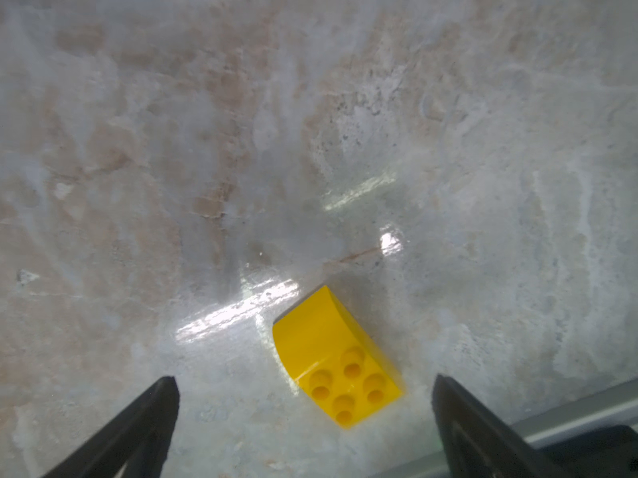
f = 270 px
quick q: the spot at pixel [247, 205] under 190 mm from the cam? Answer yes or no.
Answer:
Yes
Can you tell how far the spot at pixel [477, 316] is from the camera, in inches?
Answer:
5.1
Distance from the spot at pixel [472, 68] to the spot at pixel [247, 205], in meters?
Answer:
0.094
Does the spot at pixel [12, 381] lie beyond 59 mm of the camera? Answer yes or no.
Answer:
Yes
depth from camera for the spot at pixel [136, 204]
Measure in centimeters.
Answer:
10.4
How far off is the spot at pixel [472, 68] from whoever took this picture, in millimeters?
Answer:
97
